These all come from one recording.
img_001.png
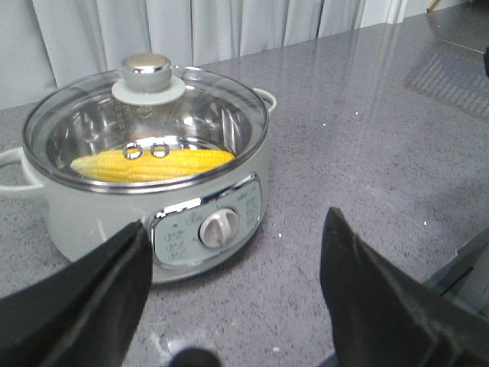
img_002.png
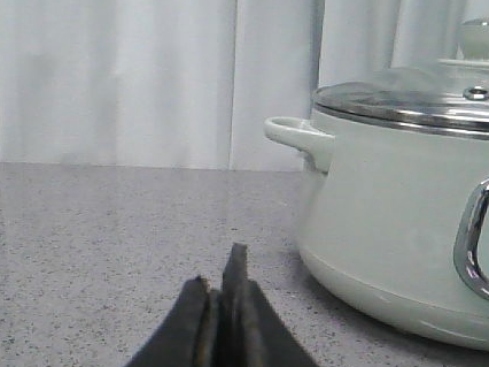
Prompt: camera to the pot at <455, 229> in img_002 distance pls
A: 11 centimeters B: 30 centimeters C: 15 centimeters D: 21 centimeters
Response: B

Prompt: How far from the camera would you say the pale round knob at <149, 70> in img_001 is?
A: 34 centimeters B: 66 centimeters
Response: A

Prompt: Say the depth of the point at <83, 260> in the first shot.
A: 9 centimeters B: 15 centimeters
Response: A

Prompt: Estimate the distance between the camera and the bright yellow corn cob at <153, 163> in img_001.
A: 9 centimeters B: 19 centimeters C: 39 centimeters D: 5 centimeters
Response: C

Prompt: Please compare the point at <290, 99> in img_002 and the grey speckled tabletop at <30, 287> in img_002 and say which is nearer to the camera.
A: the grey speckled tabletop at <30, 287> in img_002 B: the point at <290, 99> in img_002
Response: A

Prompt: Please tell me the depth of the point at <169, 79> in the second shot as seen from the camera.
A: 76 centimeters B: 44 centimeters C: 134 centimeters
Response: A

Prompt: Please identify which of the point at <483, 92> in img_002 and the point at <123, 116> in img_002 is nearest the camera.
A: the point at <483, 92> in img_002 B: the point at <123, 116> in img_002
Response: A

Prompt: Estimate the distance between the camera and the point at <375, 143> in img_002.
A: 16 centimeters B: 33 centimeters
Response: B

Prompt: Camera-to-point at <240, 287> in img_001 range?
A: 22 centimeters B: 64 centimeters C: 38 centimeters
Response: C

